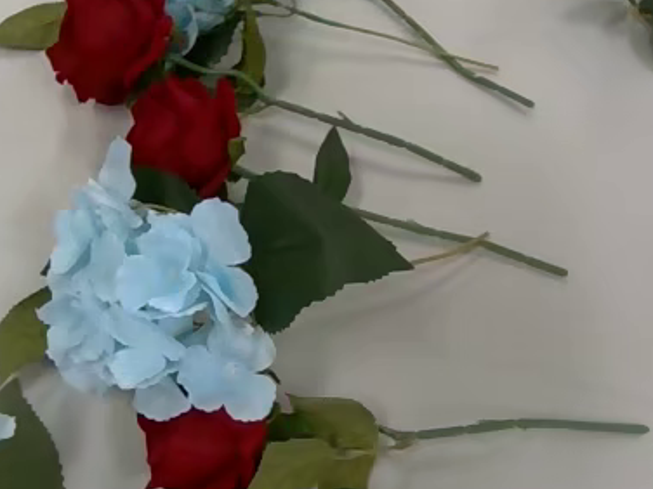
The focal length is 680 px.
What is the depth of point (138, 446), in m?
0.375
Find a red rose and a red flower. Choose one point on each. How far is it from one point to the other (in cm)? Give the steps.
Red rose: at (106, 35), depth ≈ 43.0 cm
Red flower: at (216, 460), depth ≈ 32.2 cm
Gap in the image plane ≈ 25.2 cm
Depth gap = 43.0 − 32.2 = 10.8 cm
Straight-line distance = √(gap in the image plane² + depth gap²) = √(25.2² + 10.8²) = 27.4 cm
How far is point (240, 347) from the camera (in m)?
0.318
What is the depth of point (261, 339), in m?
0.324
